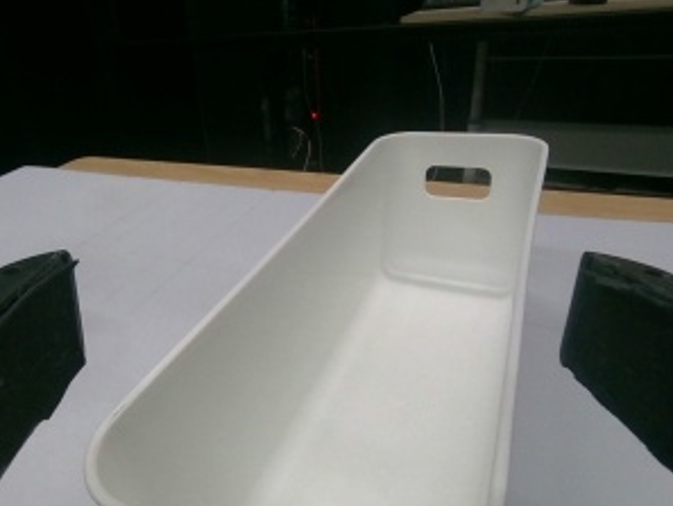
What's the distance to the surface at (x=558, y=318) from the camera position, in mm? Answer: 316 mm
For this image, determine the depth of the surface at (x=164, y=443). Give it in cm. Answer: 15.0 cm
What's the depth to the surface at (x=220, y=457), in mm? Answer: 182 mm
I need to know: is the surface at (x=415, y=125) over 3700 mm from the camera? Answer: nope
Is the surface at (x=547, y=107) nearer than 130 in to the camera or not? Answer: yep
